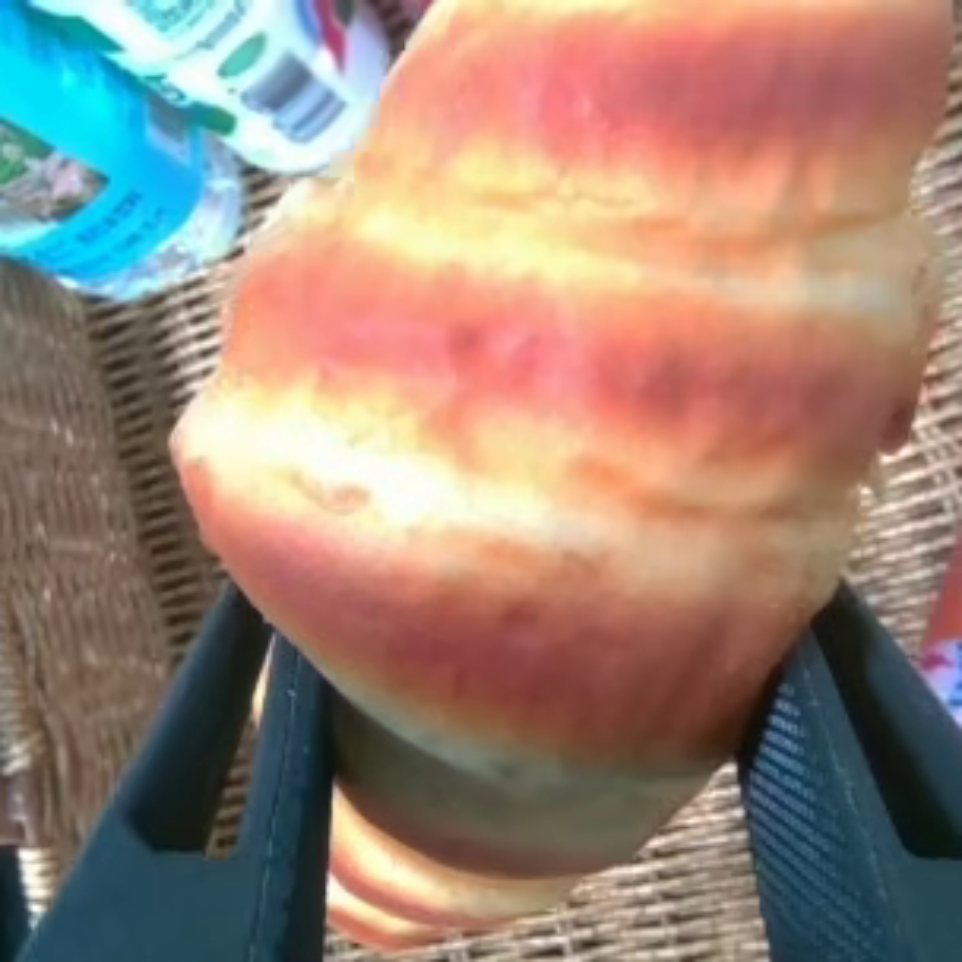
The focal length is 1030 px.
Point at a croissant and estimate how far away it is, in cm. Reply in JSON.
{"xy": [552, 412], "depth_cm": 7.6}
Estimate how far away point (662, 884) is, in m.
0.244
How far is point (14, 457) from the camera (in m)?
0.251
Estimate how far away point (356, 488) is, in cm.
8.0
